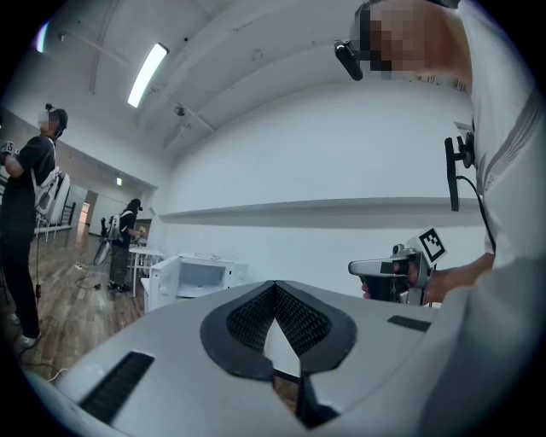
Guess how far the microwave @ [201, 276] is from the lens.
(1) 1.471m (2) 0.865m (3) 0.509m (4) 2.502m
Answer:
(2)
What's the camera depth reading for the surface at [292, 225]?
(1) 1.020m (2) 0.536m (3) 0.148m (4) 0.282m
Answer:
(1)
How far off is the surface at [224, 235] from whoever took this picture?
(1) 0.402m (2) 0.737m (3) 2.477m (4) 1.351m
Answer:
(4)
